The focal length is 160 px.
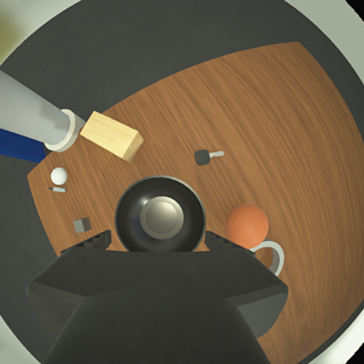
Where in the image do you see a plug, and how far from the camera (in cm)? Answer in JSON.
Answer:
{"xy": [58, 189], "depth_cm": 24.1}

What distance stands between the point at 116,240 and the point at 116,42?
2013 millimetres

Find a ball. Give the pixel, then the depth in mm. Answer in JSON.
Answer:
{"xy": [247, 226], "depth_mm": 193}

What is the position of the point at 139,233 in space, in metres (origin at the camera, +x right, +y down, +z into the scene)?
(-0.066, 0.082, 0.240)

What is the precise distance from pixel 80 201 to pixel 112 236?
0.286 ft

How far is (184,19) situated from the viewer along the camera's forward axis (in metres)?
1.269

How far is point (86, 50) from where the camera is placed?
121.5 centimetres

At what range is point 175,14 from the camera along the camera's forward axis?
1279mm

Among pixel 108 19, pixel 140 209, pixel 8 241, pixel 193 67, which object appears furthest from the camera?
pixel 108 19

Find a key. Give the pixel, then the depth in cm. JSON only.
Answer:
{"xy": [205, 156], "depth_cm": 25.8}

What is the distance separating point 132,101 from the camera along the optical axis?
265 mm

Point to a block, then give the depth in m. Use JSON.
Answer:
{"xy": [82, 224], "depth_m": 0.223}

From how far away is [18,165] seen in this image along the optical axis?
111.1cm

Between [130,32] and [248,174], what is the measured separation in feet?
6.801

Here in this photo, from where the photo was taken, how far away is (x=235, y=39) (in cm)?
126.0

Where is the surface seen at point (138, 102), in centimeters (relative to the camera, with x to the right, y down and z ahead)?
(-7.6, -14.8, 26.5)

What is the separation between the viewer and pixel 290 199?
261mm

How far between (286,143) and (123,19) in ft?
8.081

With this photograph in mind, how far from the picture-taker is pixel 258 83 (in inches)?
10.81

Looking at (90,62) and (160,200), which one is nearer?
(160,200)

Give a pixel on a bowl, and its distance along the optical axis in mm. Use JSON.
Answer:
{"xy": [160, 216], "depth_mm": 249}

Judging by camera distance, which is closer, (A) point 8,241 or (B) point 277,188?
(B) point 277,188
